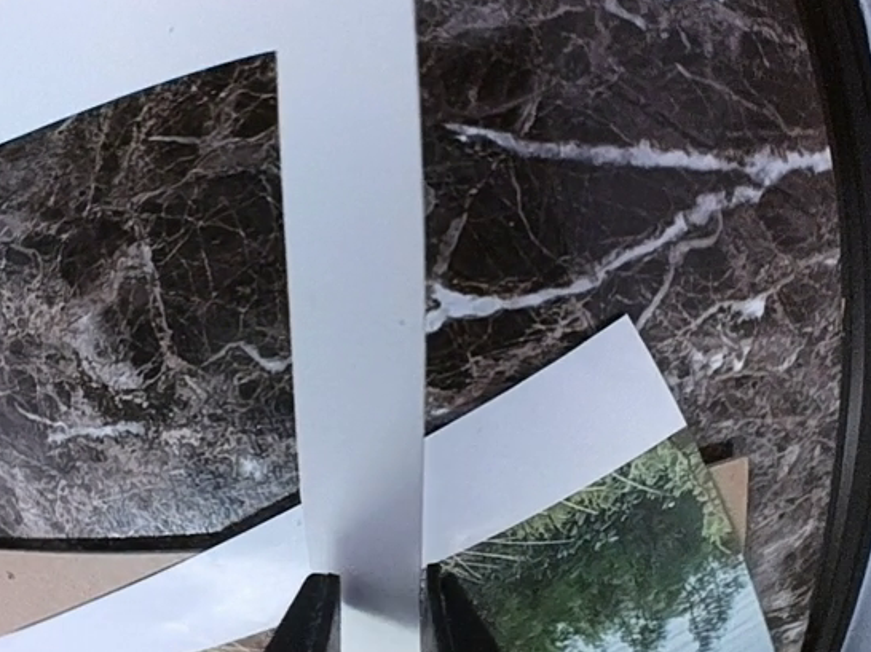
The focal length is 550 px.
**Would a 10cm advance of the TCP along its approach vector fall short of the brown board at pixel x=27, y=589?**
Nope

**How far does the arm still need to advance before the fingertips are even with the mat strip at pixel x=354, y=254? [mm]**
About 73mm along the axis.

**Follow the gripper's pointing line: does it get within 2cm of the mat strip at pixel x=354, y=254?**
Nope

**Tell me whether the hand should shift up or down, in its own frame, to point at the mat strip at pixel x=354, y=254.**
You'd move up.

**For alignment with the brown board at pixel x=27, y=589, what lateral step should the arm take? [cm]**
From here, 16cm to the left.

